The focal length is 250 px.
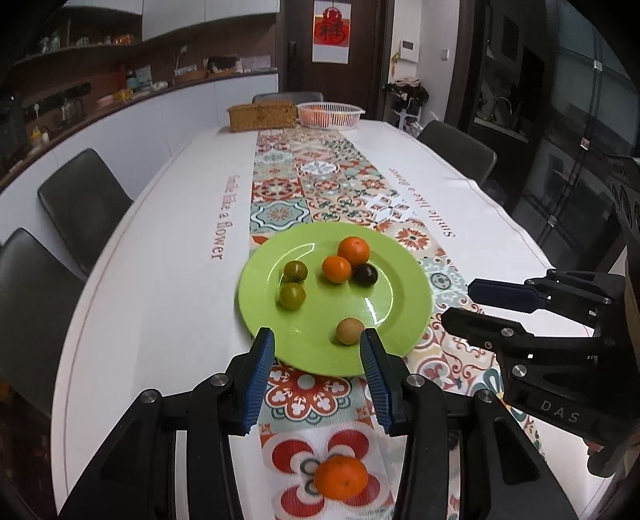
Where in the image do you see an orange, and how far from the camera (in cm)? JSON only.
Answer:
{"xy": [340, 477], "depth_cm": 13.0}

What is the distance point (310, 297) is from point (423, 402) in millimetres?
215

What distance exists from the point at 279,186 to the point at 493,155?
23.59 inches

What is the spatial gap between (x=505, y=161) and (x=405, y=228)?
2398mm

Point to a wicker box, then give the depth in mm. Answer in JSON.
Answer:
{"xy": [262, 115], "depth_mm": 761}

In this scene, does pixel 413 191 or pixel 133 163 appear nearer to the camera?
pixel 413 191

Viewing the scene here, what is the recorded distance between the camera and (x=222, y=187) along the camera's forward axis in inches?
18.44

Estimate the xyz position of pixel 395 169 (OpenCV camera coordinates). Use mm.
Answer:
(197, -261, 565)

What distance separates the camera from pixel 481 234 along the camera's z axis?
0.394 meters

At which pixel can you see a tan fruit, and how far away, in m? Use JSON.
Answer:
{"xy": [349, 330], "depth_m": 0.225}

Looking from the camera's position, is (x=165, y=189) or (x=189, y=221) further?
(x=165, y=189)

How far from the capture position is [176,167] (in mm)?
571

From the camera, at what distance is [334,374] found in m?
0.200

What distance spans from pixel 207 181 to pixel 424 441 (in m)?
0.583

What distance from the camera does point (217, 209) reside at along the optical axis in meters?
0.410

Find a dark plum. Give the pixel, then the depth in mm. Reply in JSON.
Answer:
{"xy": [365, 274], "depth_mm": 279}

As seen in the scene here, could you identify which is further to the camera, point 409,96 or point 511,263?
point 409,96

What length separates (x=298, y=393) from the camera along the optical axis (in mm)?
206

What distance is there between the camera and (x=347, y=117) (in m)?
0.805

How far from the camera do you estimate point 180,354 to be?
8.81 inches

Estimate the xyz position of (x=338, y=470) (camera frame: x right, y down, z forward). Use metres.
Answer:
(0.015, 0.143, 0.134)

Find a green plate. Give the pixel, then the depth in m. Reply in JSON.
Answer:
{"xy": [392, 332], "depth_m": 0.238}
